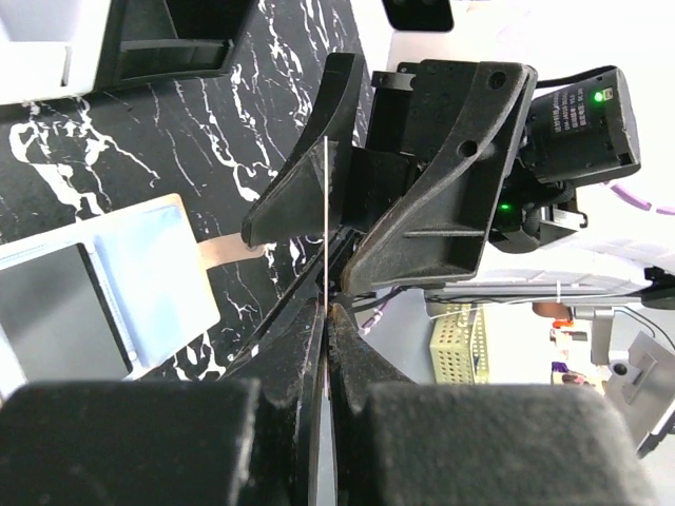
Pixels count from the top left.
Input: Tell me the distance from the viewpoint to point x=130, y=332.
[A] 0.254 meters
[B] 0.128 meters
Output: A
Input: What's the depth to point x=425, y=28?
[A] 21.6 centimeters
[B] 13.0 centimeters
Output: A
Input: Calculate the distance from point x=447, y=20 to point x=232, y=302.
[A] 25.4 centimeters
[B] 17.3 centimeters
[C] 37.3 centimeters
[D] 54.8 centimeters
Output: A
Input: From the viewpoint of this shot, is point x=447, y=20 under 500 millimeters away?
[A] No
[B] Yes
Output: B
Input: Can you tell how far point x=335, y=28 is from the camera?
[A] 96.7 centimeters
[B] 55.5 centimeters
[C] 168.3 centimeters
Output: B
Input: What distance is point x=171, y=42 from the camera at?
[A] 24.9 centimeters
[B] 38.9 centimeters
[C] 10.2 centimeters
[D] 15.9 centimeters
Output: A
